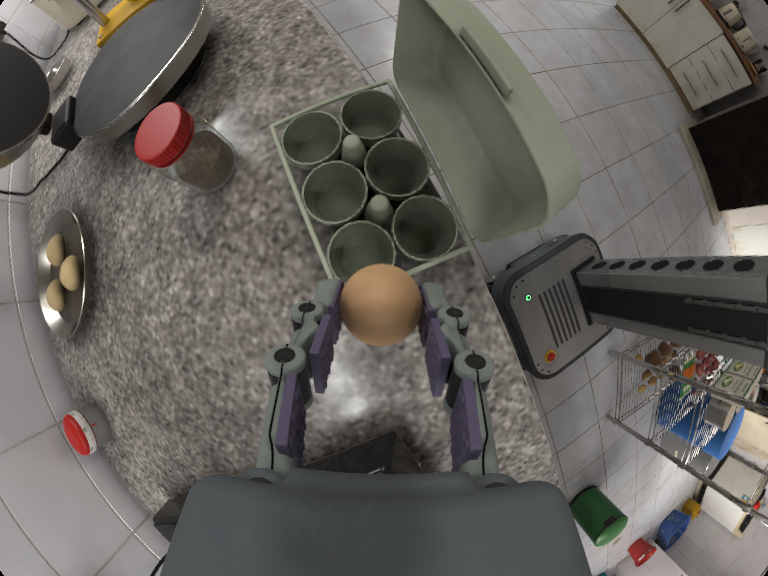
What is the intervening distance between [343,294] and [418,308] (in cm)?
3.5

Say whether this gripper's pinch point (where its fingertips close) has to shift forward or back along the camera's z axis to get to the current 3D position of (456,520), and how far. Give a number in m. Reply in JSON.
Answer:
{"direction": "back", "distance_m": 0.103}

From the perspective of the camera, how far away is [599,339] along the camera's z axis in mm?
858

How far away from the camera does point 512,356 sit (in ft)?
0.79

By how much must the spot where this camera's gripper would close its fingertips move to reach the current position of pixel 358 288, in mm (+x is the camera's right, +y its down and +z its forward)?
(-9, -14, -17)

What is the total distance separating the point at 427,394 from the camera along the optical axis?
0.24m

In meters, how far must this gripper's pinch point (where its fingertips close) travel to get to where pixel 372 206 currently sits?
0.08

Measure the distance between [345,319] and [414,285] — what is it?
0.117 feet

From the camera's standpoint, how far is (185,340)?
0.765 feet

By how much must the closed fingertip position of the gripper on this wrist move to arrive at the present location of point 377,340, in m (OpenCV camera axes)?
(-0.001, 0.010, -0.009)

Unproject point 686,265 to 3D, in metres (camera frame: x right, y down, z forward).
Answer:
(0.705, -0.052, 0.401)

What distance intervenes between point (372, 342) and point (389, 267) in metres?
0.04

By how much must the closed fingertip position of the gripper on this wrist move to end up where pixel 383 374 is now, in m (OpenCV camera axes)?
(0.001, 0.060, 0.100)

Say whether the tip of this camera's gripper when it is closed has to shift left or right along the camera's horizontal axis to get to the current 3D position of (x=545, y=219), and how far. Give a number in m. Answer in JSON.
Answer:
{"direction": "right", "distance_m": 0.070}

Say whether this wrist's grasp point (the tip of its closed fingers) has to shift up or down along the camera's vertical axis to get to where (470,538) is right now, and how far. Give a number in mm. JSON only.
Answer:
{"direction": "down", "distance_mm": 26}

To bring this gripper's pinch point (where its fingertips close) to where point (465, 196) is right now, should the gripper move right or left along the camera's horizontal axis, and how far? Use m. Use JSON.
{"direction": "right", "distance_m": 0.060}

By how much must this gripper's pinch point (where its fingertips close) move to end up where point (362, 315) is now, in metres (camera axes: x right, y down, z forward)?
(-0.007, -0.003, -0.019)

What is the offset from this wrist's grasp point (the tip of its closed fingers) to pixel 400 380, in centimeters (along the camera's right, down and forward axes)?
(1.6, 6.6, 10.0)

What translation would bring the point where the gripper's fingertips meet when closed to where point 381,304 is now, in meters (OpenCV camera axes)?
(0.001, -0.008, -0.023)

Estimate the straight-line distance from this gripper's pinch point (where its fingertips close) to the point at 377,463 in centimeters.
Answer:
12.8
